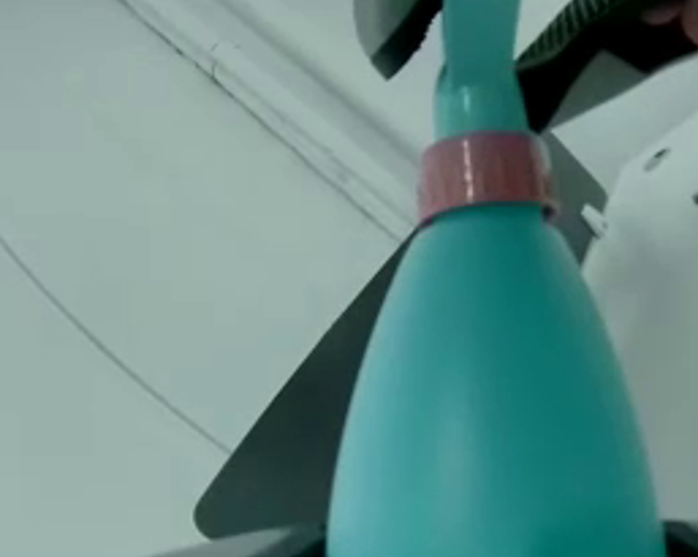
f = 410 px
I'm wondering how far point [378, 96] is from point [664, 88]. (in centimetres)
61.2 cm
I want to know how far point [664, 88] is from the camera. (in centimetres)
62.8 cm
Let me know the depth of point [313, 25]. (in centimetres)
92.3 cm
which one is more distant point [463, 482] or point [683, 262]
point [683, 262]
